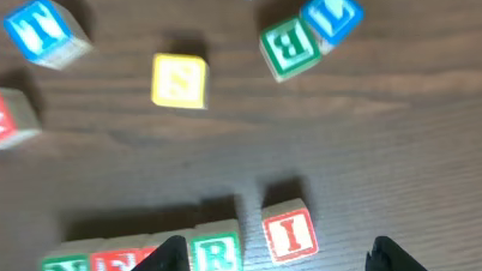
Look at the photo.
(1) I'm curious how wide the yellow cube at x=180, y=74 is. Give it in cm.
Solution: 3.1 cm
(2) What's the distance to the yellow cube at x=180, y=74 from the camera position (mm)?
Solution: 238 mm
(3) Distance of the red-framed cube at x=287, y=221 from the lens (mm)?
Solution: 243 mm
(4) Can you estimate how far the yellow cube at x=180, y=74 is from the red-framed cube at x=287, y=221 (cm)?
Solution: 11.2 cm
